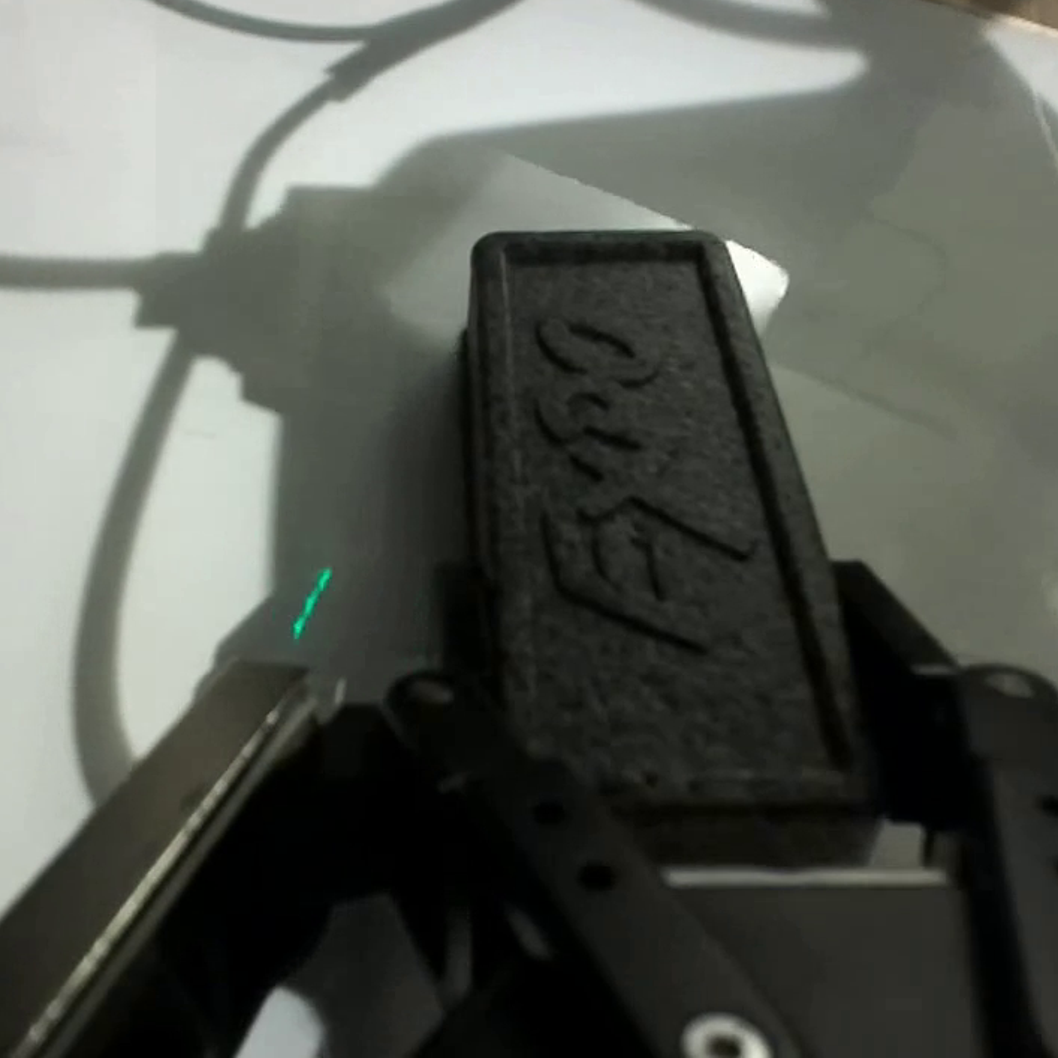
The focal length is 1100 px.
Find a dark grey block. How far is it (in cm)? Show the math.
Position in the image: (647, 416)
Opposite edges: (483, 574), (811, 508)
Apparent span = sqrt((811 - 483)^2 + (574 - 508)^2) = 335 px
Actual span ≈ 4.9 cm
Distance from the camera = focal length * actual span / apparent span = 1100 * 4.9 / 335 = 16.1 cm
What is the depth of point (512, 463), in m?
0.163
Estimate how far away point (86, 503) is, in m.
0.182
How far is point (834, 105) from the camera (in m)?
0.349
